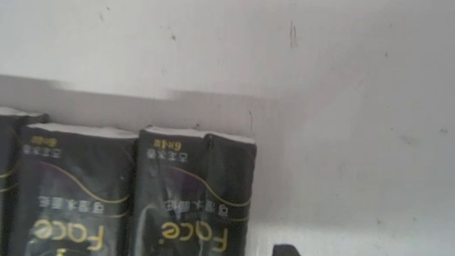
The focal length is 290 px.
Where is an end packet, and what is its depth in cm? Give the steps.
Pixel: (198, 215)
Endpoints: (134, 214), (247, 225)
Size in the image = sqrt((247 - 134)^2 + (225 - 214)^2) = 114 px
True size: about 4.1 cm
Distance = focal length * true size / size in the image = 290 * 4.1 / 114 = 10.4 cm
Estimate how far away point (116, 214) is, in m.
0.11
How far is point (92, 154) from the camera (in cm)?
11.0
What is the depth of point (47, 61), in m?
0.13
